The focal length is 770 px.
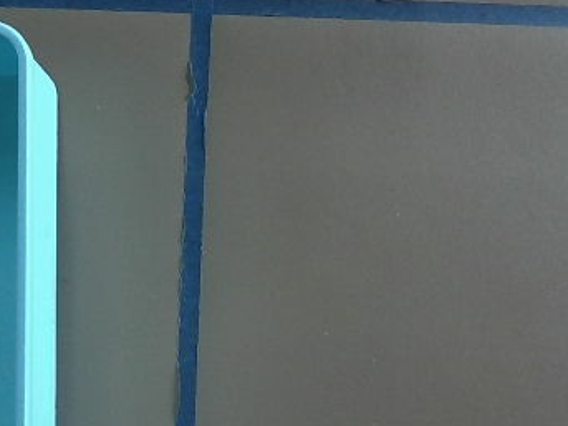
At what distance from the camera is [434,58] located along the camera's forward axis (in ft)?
1.283

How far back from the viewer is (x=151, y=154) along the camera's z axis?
379 mm

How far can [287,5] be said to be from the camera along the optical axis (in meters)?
0.381

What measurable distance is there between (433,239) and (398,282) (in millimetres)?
28

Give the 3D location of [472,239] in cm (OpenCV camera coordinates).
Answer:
(9.4, 1.3, 40.1)

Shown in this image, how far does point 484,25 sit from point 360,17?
0.063 m

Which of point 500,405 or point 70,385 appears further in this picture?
point 500,405

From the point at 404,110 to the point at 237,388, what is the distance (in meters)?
0.164

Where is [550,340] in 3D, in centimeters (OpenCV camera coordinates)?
(13.3, 6.3, 41.0)

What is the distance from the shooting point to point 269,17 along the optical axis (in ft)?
1.247

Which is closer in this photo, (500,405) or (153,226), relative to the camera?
(153,226)

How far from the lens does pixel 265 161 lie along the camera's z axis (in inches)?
15.20

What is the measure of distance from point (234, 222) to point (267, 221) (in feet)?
0.055

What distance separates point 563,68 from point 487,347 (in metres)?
0.146

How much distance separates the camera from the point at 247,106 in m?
0.383

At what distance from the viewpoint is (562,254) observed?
407 millimetres

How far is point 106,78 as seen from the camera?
0.373 m

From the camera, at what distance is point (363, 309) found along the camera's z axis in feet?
1.306

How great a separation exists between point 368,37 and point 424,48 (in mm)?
29

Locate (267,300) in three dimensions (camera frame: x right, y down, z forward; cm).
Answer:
(-0.9, 4.4, 39.2)
